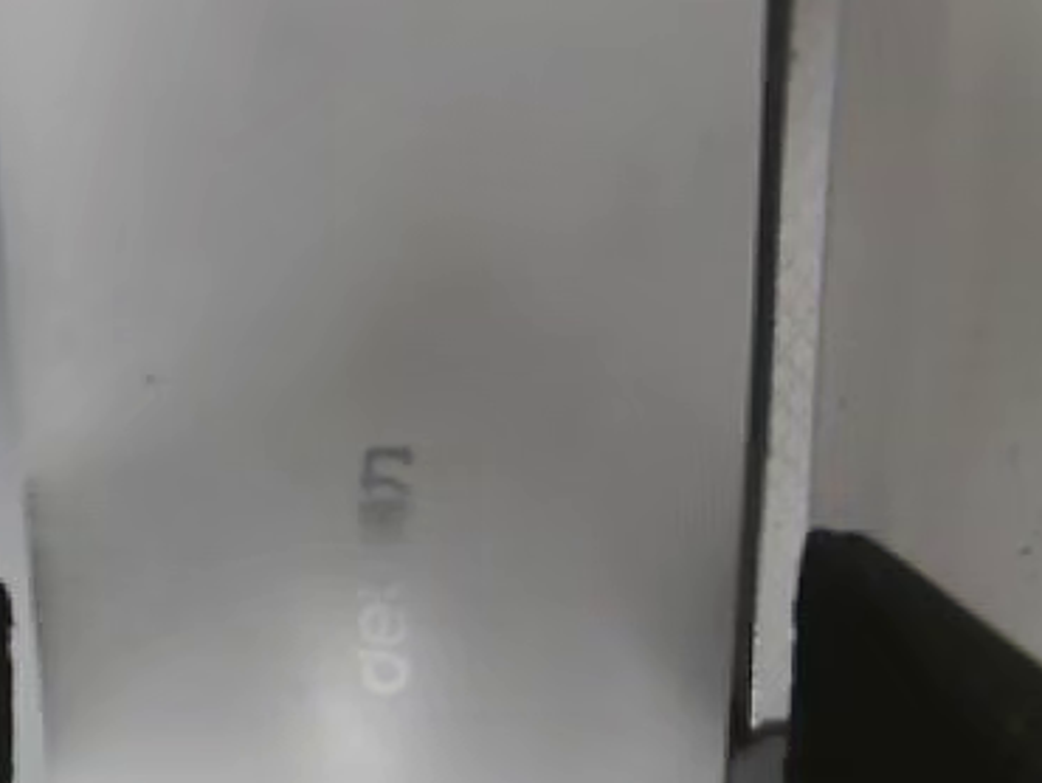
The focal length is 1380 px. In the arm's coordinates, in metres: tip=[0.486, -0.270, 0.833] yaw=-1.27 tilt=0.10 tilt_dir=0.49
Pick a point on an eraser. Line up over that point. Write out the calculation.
Eraser: pixel (375, 283)
Where the gripper would land: (395, 635)
Offset right in the picture ≈ -0.002 m
Offset up in the picture ≈ 0.032 m
Picture right, in the arm's axes = (cos(yaw), sin(yaw)) = (cos(-1.27), sin(-1.27)) = (0.296, -0.955)
Picture up, in the arm's axes = (-sin(yaw), cos(yaw)) = (0.955, 0.296)
Move = offset right × picture right + offset up × picture up = -0.002 × (0.296, -0.955) + 0.032 × (0.955, 0.296) = (0.030, 0.011) m
New position = tip + move = (0.486, -0.270) + (0.030, 0.011) = (0.516, -0.259) m
Distance to move = √(0.030² + 0.011²) = 0.032 m
Lined up before the move (within 0.02 m)? 0.032 ≥ 0.02, so no
